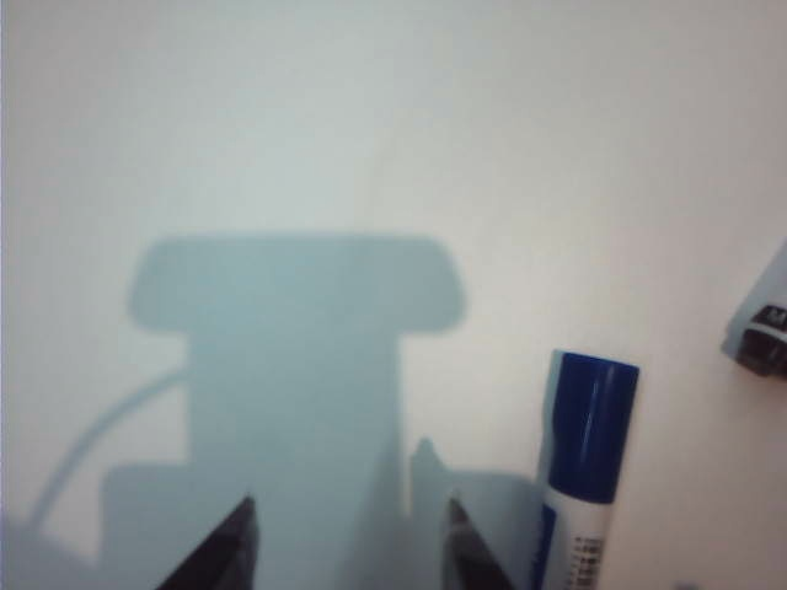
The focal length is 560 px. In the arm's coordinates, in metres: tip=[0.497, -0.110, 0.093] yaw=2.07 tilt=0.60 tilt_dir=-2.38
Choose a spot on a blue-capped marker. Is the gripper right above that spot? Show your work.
Blue-capped marker: at (594, 398)
Going straight down, the gripper lands at: (399, 459)
Offset right in the image ≈ 0.045 m
Offset up in the image ≈ 0.019 m
Image right, in the arm's axes = (cos(yaw), sin(yaw)) = (cos(2.07), sin(2.07)) = (-0.479, 0.878)
Image up, in the arm's axes = (-sin(yaw), cos(yaw)) = (-0.878, -0.479)
Move = offset right · image right + offset up · image up = 0.045 · (-0.479, 0.878) + 0.019 · (-0.878, -0.479) = (-0.038, 0.030) m
Target = tip + move = (0.497, -0.110) + (-0.038, 0.030) = (0.459, -0.080) m
Distance to move = √((-0.038)² + 0.030²) = 0.048 m
Lined up (within 0.02 m)? 0.048 ≥ 0.02, so no
